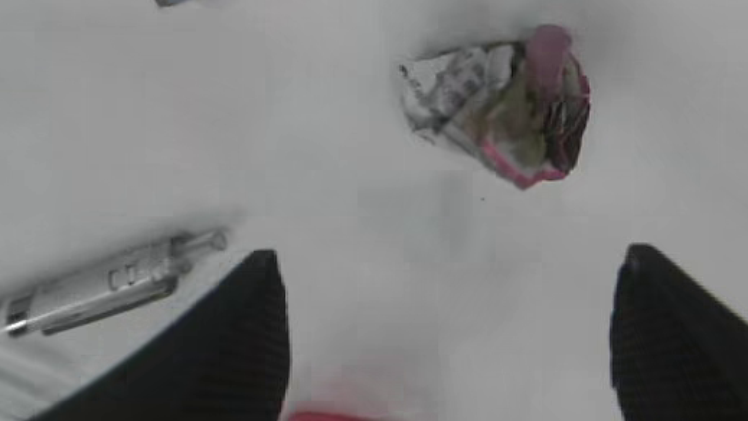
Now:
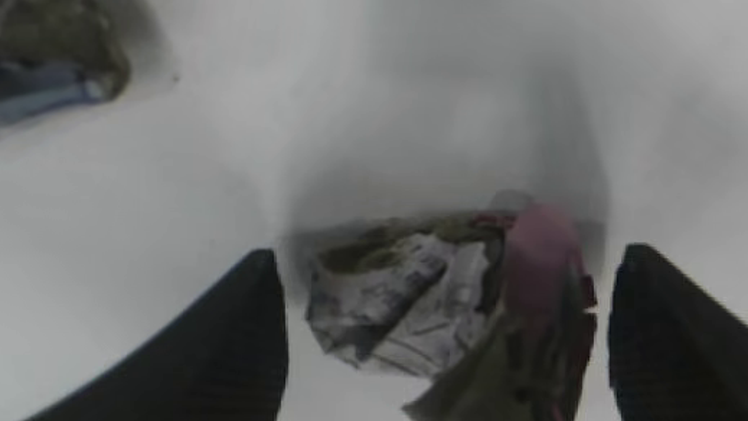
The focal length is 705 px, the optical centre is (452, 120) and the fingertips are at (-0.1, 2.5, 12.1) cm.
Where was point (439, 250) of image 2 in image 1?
[483, 58]
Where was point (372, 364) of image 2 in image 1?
[442, 139]
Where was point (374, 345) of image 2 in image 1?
[442, 126]
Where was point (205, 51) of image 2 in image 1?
out of view
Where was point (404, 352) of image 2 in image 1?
[463, 136]
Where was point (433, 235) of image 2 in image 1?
[479, 47]
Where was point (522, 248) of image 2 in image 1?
[535, 48]
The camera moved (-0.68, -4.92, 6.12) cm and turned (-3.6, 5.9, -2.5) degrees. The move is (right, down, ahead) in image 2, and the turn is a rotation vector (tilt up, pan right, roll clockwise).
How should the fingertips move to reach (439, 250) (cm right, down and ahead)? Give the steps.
Same point in image 1: (483, 58)
Lens distortion: small
With the camera's turn undone = (483, 58) rotated by (3.6, -5.9, 2.5) degrees = (414, 13)
Shift in y = 13 − 250 = -237 px
Pixels from centre = 13 − 120 = -107 px
Depth = (focal length × move down − pixels from centre × move ahead) / shift = (705 × (-4.92) − (-107) × 6.12) / (-237) = (-3468.6 − (-654.84)) / (-237) = -2813.76 / (-237) = 11.9 cm
Right of the camera = (x − centre x) × depth / focal length = (439 − 452) × 11.9 / 705 = -0.2 cm
Down from the camera = (y − centre y) × depth / focal length = (250 − 120) × 11.9 / 705 = 2.2 cm
Offset = (right, down, depth) − fingertips = (-0.2, 2.2, 11.9) − (-0.1, 2.5, 12.1) = (-0.1, -0.3, -0.2) cm
If I closed now, would that point be between the fingertips? yes
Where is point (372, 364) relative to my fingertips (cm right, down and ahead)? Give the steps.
Same point in image 1: (442, 139)
Lens distortion: small
With the camera's turn undone = (442, 139) rotated by (3.6, -5.9, 2.5) degrees = (369, 93)
Shift in y = 93 − 364 = -271 px
Pixels from centre = 93 − 120 = -27 px
Depth = (focal length × move down − pixels from centre × move ahead) / shift = (705 × (-4.92) − (-27) × 6.12) / (-271) = (-3468.6 − (-165.24)) / (-271) = -3303.36 / (-271) = 12.2 cm
Right of the camera = (x − centre x) × depth / focal length = (372 − 452) × 12.2 / 705 = -1.4 cm
Down from the camera = (y − centre y) × depth / focal length = (364 − 120) × 12.2 / 705 = 4.2 cm
Offset = (right, down, depth) − fingertips = (-1.4, 4.2, 12.2) − (-0.1, 2.5, 12.1) = (-1.3, 1.7, 0.1) cm
If I closed now, would that point be between the fingertips? maybe
